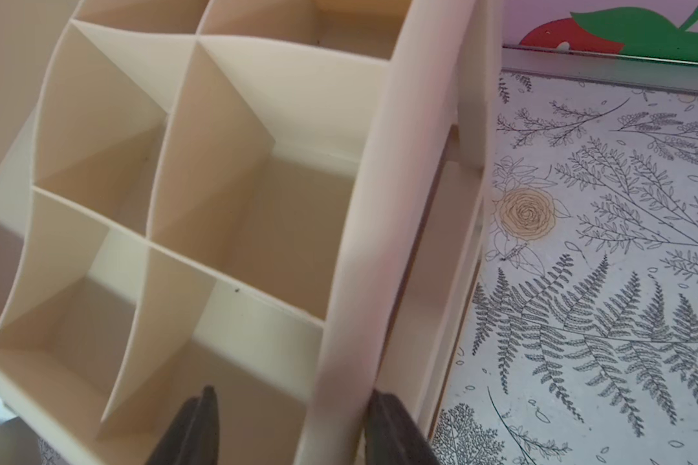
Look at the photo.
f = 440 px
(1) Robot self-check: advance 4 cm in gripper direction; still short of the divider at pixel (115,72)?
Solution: yes
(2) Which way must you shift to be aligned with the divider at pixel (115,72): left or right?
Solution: left
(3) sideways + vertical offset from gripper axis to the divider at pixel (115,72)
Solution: left: 6.4 cm, up: 4.8 cm
